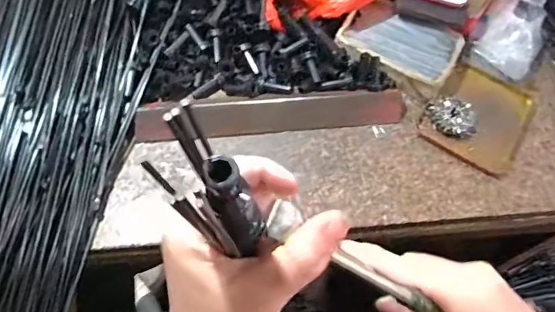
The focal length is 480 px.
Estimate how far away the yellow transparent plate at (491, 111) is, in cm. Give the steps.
Edges: (438, 94), (523, 139)
Physical span: about 10.7 cm
Span in pixels = sqrt((523 - 438)^2 + (139 - 94)^2) = 96 px
Depth = focal length * physical span / span in pixels = 480 * 10.7 / 96 = 53.5 cm
